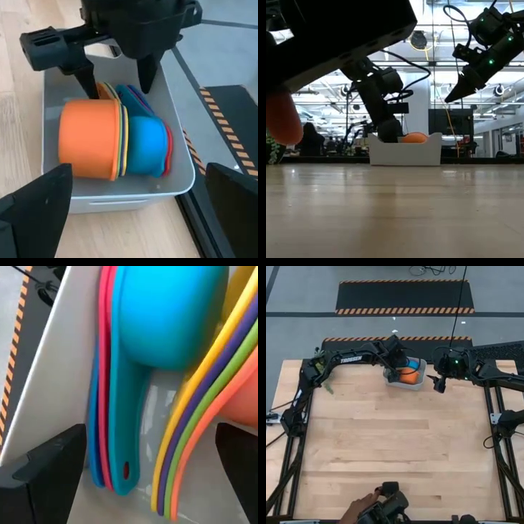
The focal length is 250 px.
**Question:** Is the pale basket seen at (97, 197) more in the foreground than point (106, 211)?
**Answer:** yes

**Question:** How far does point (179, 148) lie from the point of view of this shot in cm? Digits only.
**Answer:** 25.3

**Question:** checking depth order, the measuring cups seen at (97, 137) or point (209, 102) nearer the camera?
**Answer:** measuring cups seen at (97, 137)

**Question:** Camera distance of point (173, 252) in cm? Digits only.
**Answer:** 26.6

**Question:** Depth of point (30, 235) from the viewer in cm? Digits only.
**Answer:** 6.6

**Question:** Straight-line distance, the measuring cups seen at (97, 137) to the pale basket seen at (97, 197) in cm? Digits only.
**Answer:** 5.6

